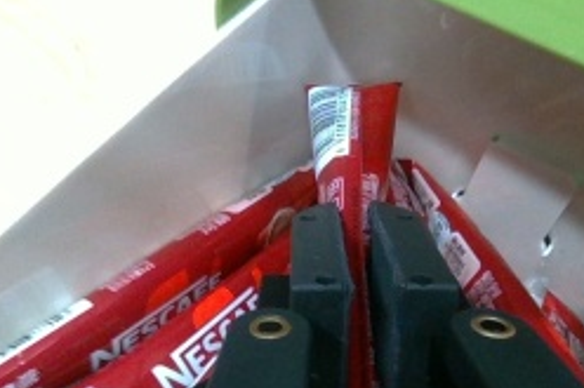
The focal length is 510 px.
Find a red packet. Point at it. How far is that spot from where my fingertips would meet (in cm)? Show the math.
Where the fingertips would meet: pixel (341, 255), depth ≈ 11.2 cm
Red packet: pixel (109, 323), depth ≈ 10.7 cm
Ahead = object depth − fingertip depth = 10.7 − 11.2 = -0.5 cm
Right of the fingertips ≈ -4.9 cm
Down from the fingertips ≈ 1.4 cm
Total distance = √(ahead² + right² + down²) = √((-0.5)² + (-4.9)² + 1.4²) = 5.1 cm
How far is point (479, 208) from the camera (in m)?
0.159
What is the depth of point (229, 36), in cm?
10.9
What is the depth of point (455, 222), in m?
0.142
